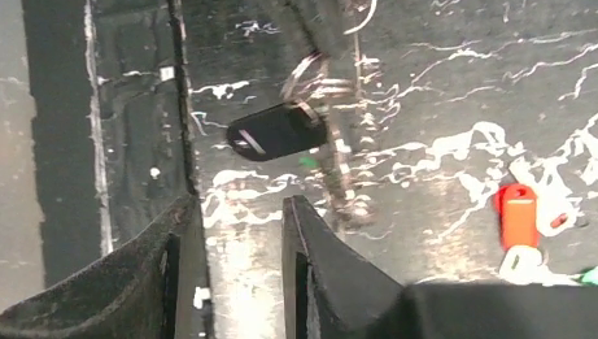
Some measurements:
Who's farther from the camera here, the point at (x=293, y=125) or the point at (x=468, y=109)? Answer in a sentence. When the point at (x=293, y=125) and the point at (x=468, y=109) are compared by camera distance, the farther is the point at (x=468, y=109).
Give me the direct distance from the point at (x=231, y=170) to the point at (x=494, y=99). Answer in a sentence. The distance of the point at (x=231, y=170) from the point at (x=494, y=99) is about 19.0 cm.
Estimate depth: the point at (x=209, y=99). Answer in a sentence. The point at (x=209, y=99) appears at a camera distance of 41.1 cm.
